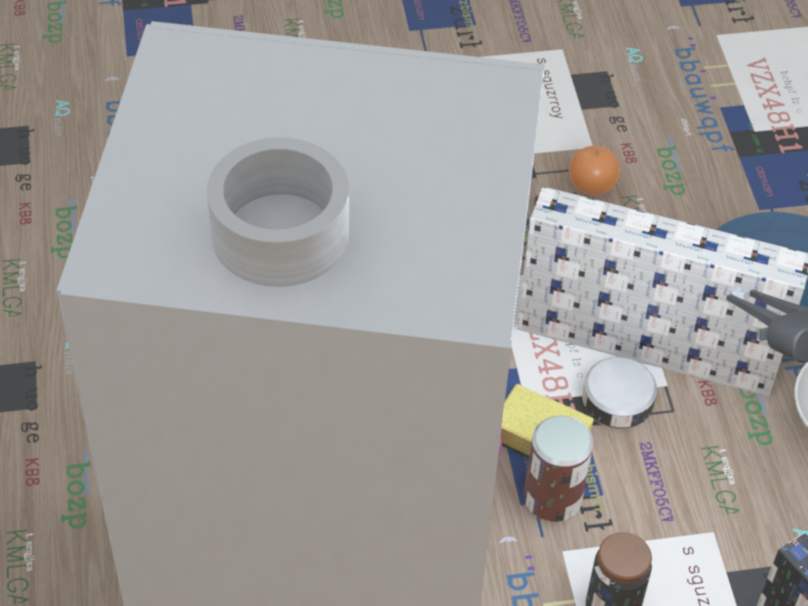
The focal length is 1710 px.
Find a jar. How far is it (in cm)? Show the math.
Position in the image: (620, 571)
Edge pixels: (592, 566), (649, 578)
Span in pixels = √((649 − 592)² + (578 − 566)²) = 58 px
Real span ≈ 6.0 cm
Distance = focal length × real span / span in pixels = 1710 × 6.0 / 58 = 176.9 cm
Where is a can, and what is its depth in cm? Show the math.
Position in the image: (619, 392)
Edge pixels: (584, 385), (655, 400)
Span in pixels = √((655 − 584)² + (400 − 385)²) = 73 px
Real span ≈ 8.4 cm
Distance = focal length × real span / span in pixels = 1710 × 8.4 / 73 = 196.8 cm
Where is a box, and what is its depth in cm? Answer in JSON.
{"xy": [653, 289], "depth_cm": 195.9}
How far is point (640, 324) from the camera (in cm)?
201.3
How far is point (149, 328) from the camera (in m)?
1.21
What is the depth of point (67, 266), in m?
1.20
